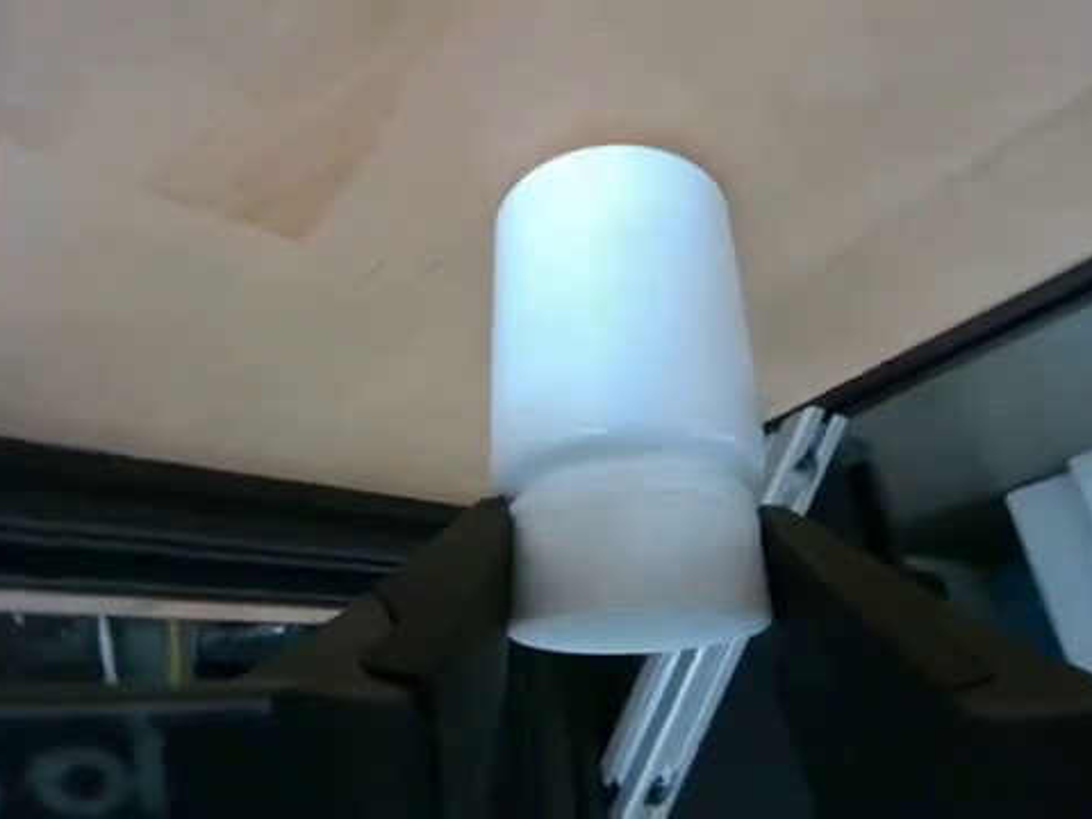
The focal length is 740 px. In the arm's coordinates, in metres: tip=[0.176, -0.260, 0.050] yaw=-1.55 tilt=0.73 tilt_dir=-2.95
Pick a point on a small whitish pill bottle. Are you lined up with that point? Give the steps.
Small whitish pill bottle: pixel (617, 387)
Where the gripper would land if lowered straight down: (644, 544)
Offset right in the image ≈ -0.003 m
Offset up in the image ≈ 0.023 m
Image right, in the arm's axes = (cos(yaw), sin(yaw)) = (cos(-1.55), sin(-1.55)) = (0.021, -1.000)
Image up, in the arm's axes = (-sin(yaw), cos(yaw)) = (1.000, 0.021)
Move = offset right × image right + offset up × image up = -0.003 × (0.021, -1.000) + 0.023 × (1.000, 0.021) = (0.023, 0.003) m
New position = tip + move = (0.176, -0.260) + (0.023, 0.003) = (0.199, -0.257) m
Length of the move = √(0.023² + 0.003²) = 0.023 m
Lined up (within 0.02 m)? 0.023 ≥ 0.02, so no
